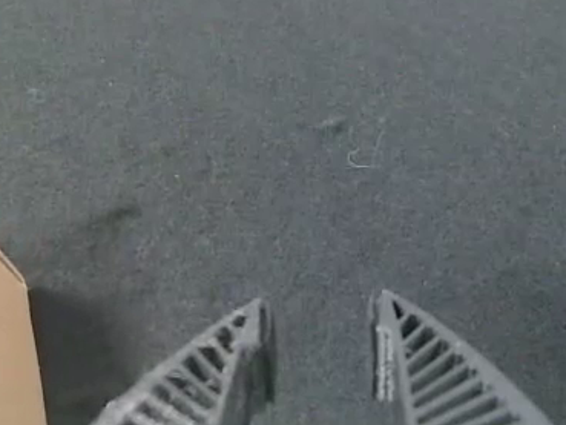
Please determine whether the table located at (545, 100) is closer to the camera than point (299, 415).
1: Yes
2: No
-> 2
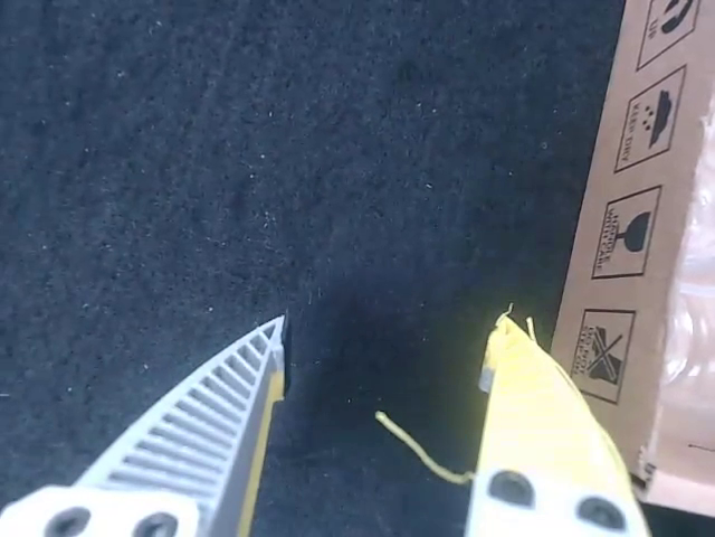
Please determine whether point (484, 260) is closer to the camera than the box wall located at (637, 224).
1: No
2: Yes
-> 1
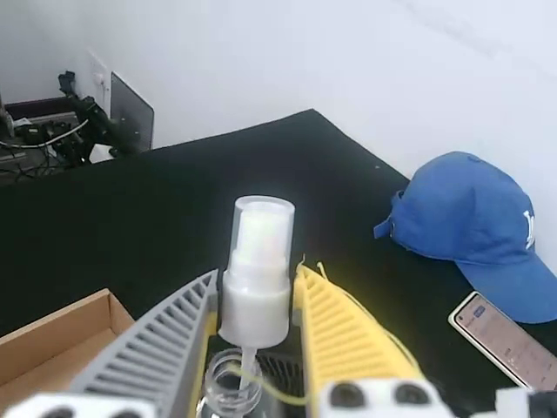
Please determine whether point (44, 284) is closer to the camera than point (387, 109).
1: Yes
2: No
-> 1
